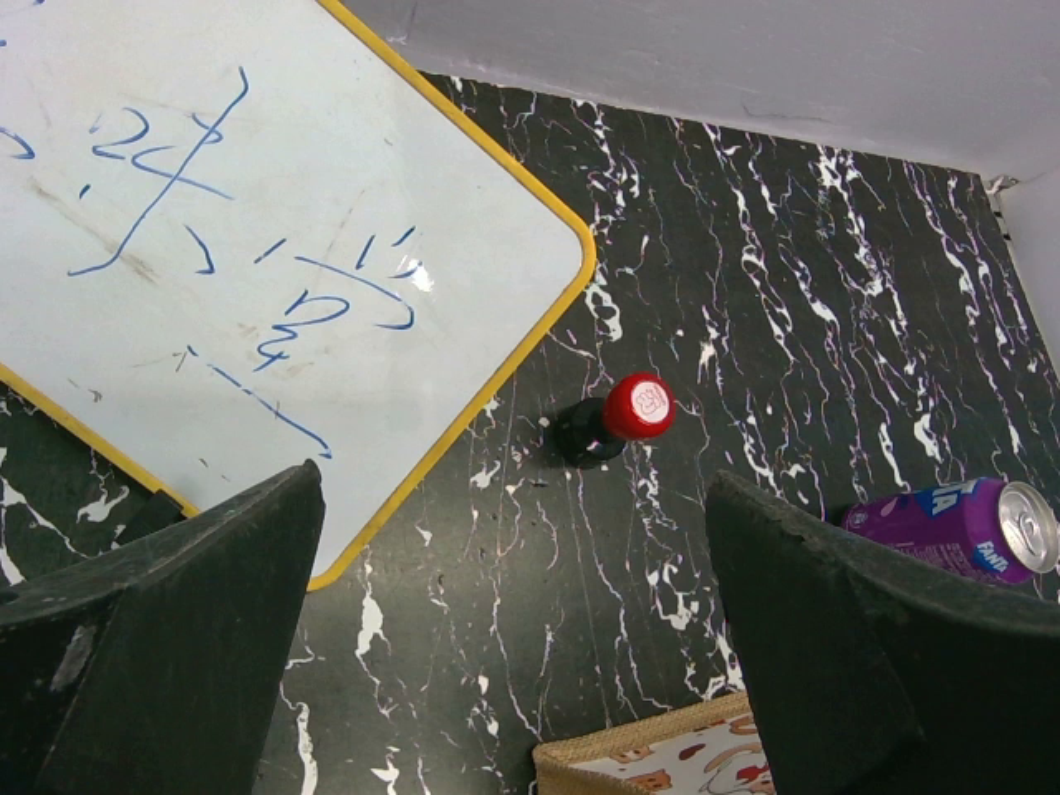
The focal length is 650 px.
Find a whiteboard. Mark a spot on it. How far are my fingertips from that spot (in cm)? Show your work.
Where the fingertips would meet: pixel (509, 484), depth ≈ 14.9 cm
Whiteboard: pixel (249, 249), depth ≈ 27.2 cm
Ahead = object depth - fingertip depth = 27.2 - 14.9 = 12.3 cm
Right of the fingertips ≈ -11.1 cm
Down from the fingertips ≈ -8.3 cm
Distance = √(ahead² + right² + down²) = √(12.3² + (-11.1)² + (-8.3)²) = 18.5 cm
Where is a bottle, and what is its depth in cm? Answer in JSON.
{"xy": [633, 408], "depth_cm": 33.8}
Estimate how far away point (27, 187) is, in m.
0.261
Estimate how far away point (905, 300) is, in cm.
58.9
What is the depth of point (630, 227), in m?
0.479
